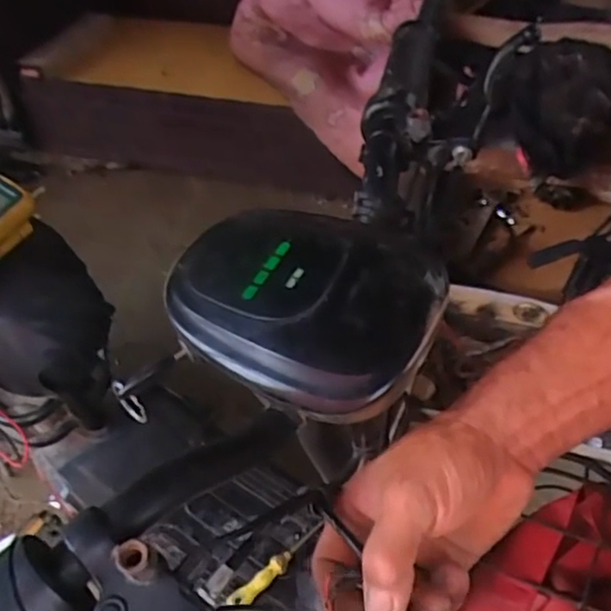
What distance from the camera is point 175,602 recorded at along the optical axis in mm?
267

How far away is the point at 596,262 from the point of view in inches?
24.35

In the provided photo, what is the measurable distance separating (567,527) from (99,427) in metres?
0.73

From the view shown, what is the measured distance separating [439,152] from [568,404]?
0.596ft

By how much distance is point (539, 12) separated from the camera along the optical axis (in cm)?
76.3

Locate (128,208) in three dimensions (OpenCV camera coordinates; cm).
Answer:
(-57.7, -31.6, 208.9)

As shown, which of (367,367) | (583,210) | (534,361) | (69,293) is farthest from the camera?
(583,210)

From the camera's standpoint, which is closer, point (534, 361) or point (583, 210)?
point (534, 361)

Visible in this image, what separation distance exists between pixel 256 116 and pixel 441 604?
147.1 cm

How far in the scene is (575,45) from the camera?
68.0 centimetres

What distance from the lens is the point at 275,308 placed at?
324mm

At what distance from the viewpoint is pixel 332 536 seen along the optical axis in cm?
34.0

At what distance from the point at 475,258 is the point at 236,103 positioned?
34.46 inches

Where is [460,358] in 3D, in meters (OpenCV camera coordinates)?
(0.324, 0.110, 1.336)

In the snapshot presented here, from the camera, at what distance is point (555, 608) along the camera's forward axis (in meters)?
0.48

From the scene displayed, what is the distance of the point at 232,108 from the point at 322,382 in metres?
1.46

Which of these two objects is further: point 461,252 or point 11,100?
point 11,100

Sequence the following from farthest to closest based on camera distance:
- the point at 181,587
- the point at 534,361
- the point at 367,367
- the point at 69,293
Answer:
the point at 69,293
the point at 534,361
the point at 367,367
the point at 181,587

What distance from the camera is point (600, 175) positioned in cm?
71.5

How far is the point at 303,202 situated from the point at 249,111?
345 mm

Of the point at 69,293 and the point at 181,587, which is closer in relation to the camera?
the point at 181,587

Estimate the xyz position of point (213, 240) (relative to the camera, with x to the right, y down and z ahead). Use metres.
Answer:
(-0.052, -0.037, 0.363)

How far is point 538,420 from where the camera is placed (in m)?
0.33
